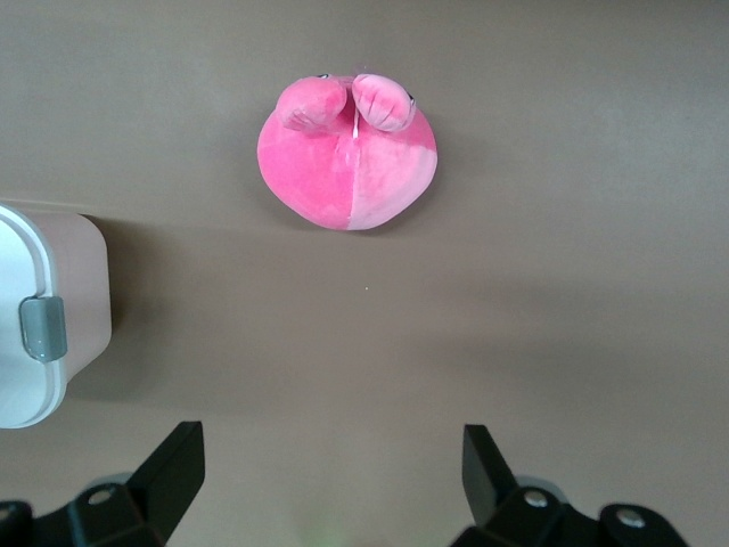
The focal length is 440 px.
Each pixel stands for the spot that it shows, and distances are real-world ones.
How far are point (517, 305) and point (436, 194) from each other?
0.587 ft

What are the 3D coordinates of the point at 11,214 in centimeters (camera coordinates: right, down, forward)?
(-32.7, -5.6, 40.1)

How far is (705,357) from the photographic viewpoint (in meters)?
0.577

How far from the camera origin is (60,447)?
63.2 cm

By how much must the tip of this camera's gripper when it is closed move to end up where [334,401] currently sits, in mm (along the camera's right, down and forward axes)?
(-35, 114, 441)

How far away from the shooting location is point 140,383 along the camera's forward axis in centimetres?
60.6

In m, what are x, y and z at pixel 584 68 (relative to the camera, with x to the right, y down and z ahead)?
(0.251, -0.238, 0.504)

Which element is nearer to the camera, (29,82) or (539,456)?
(29,82)

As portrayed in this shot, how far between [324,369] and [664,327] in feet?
1.478

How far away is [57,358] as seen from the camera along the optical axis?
42.0 cm

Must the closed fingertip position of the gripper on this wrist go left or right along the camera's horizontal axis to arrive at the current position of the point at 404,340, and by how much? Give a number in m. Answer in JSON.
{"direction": "right", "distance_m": 0.060}

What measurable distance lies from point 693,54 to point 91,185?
731 mm

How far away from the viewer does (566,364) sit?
584mm

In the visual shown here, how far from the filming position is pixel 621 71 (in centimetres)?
50.4

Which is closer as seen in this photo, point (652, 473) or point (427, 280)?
point (427, 280)

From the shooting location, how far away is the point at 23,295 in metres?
0.403

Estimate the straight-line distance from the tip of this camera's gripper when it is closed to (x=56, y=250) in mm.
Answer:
405

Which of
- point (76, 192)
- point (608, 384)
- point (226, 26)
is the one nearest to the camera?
point (226, 26)

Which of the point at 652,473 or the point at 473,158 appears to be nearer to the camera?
the point at 473,158

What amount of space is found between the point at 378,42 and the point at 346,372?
1.345ft

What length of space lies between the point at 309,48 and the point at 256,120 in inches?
4.04

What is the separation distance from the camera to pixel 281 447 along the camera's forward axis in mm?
622

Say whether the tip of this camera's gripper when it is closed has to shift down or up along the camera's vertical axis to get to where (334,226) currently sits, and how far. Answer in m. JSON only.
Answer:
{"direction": "up", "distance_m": 0.111}

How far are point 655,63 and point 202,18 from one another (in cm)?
52.3

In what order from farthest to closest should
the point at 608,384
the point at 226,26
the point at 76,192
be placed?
the point at 608,384
the point at 76,192
the point at 226,26

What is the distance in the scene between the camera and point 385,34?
502mm

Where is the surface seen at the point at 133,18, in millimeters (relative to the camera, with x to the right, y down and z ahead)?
(-270, -296, 504)
